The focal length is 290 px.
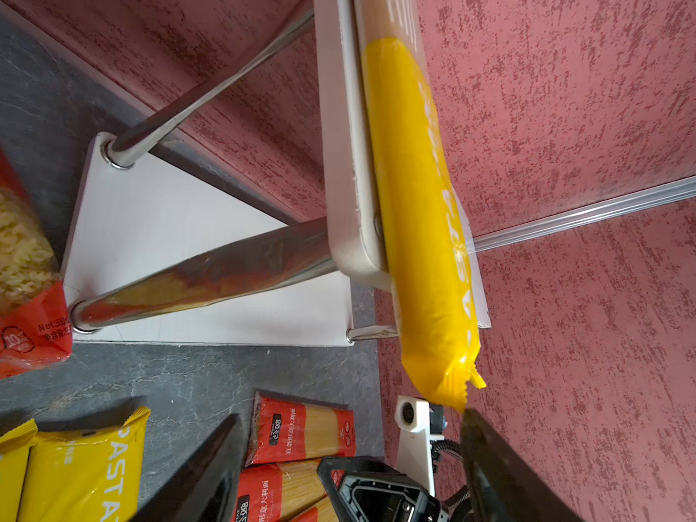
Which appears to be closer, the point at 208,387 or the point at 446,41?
the point at 446,41

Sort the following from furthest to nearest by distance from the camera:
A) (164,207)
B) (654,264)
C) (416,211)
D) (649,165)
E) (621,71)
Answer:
(654,264)
(649,165)
(621,71)
(164,207)
(416,211)

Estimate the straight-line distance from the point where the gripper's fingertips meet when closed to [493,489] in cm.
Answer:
4.2

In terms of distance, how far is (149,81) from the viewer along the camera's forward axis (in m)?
0.411

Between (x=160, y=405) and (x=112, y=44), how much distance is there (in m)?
0.419

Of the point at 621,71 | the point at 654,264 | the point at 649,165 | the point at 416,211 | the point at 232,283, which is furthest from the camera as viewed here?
the point at 654,264

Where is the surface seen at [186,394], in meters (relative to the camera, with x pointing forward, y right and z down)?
(0.385, -0.209, 0.162)

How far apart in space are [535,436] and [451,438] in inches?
7.54

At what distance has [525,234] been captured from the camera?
2.686 feet

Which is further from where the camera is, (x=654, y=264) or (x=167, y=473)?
(x=654, y=264)

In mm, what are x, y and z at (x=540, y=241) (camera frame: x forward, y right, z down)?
(808, 534, -50)

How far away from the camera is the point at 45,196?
0.306 meters

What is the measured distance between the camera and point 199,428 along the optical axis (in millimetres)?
390

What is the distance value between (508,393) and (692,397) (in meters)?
0.332

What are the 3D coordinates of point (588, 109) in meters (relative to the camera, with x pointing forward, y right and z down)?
(0.465, 0.387, -0.227)

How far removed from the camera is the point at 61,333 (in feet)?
0.784

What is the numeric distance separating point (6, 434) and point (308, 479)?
39.4cm

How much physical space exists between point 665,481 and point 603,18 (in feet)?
2.562

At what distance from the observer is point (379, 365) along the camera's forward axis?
93.9cm

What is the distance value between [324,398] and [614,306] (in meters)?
0.706

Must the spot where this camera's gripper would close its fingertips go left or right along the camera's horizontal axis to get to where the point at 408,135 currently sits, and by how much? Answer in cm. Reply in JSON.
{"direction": "right", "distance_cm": 2.6}

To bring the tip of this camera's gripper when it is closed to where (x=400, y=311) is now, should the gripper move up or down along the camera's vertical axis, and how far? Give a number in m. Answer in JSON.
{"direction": "up", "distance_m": 0.032}

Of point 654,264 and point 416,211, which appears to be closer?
point 416,211

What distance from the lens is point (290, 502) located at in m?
0.454

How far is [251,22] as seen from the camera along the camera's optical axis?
34.5cm

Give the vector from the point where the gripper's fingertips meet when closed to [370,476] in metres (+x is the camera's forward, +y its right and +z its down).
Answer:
(0.178, 0.020, 0.136)

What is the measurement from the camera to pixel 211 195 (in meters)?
0.406
